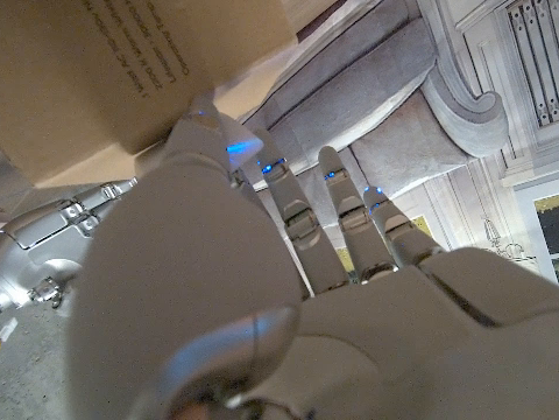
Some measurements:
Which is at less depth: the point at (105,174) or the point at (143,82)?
point at (143,82)
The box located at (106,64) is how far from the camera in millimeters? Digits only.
135
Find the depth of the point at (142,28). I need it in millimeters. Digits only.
137
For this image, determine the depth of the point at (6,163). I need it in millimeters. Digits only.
344
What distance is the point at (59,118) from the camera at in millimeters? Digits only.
134
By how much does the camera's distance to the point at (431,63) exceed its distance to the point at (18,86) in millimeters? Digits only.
311
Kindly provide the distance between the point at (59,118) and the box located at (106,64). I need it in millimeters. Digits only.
32
